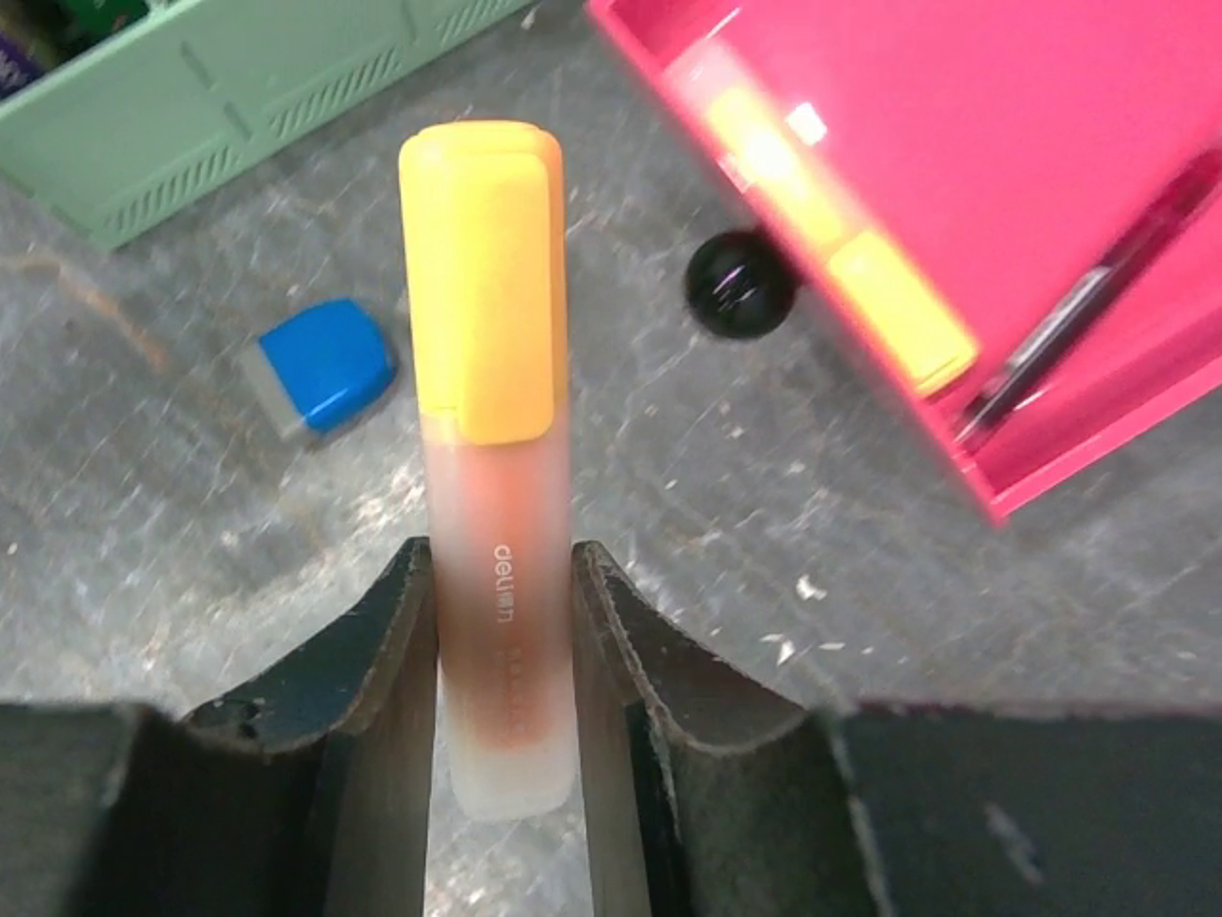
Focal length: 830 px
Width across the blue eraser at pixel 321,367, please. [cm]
5.2 centimeters
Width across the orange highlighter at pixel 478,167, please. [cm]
2.2 centimeters
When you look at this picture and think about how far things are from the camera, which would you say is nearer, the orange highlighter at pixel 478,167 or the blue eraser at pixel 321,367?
The orange highlighter
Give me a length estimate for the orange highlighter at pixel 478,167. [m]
0.115 meters
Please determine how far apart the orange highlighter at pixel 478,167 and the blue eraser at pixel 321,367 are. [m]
0.220 meters
